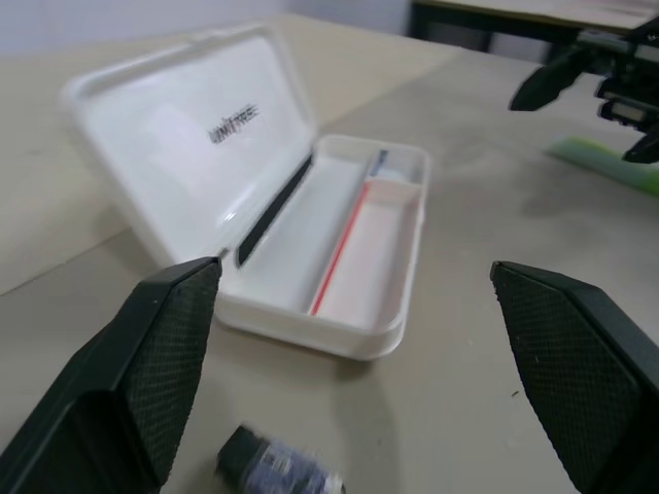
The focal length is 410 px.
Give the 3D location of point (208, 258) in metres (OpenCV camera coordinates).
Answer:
(-0.030, 0.002, 0.099)

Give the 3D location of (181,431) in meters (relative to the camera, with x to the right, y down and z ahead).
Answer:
(-0.028, 0.034, 0.076)

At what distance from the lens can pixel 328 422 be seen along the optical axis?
14.6 cm

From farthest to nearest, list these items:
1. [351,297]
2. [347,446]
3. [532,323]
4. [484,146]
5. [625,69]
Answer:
[484,146], [625,69], [351,297], [347,446], [532,323]

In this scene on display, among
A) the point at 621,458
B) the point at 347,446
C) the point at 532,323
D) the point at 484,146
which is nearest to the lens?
the point at 621,458

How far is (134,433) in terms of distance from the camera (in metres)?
0.06

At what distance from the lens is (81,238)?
0.22 m

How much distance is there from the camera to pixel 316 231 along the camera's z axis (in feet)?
0.77

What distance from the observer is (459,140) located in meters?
0.35

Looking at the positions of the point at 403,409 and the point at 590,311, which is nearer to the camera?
the point at 590,311

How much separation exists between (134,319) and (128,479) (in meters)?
0.03

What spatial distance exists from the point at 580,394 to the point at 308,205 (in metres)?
0.20

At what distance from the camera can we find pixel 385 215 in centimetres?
24.8

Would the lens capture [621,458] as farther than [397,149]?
No

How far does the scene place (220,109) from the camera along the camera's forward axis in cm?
20.7

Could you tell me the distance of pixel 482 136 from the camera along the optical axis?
1.202 feet

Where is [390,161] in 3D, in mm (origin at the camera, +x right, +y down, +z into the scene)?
(44, -64, 296)

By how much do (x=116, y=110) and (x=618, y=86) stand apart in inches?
12.00

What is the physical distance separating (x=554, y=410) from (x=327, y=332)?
98 mm

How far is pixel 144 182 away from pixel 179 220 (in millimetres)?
21

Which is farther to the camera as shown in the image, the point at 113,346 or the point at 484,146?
the point at 484,146

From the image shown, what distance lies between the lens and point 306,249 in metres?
0.22

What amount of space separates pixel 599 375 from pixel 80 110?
6.58 inches
